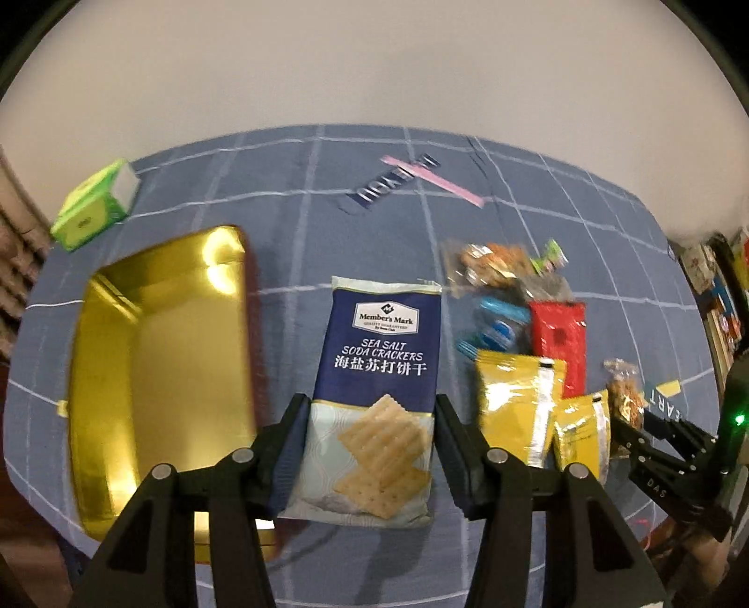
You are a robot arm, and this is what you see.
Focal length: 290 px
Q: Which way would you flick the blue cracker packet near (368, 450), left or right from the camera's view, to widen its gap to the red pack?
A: left
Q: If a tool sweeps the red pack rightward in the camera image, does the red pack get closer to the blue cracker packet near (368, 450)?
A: no
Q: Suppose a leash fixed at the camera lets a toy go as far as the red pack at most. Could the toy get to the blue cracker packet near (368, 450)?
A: yes
